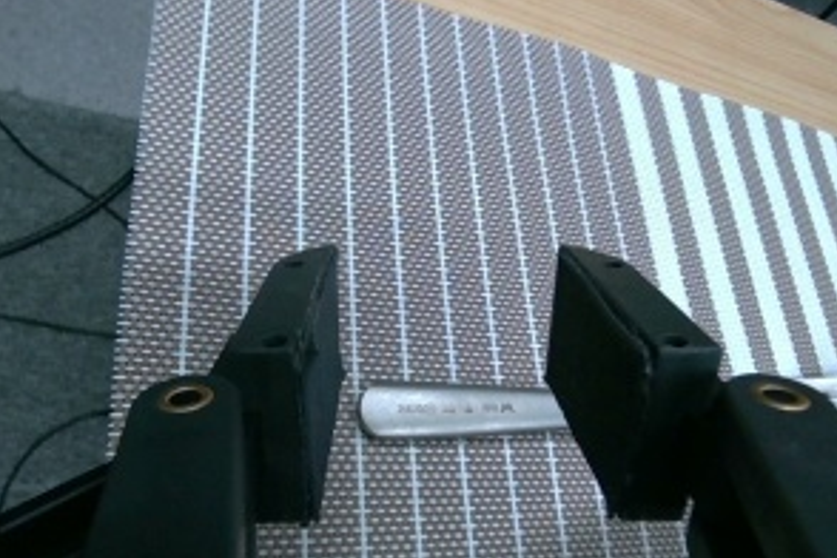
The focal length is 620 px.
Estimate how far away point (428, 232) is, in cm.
16.7
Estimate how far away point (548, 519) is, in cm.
15.0
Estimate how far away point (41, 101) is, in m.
0.815
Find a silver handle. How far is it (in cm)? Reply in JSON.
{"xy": [408, 411], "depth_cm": 14.4}
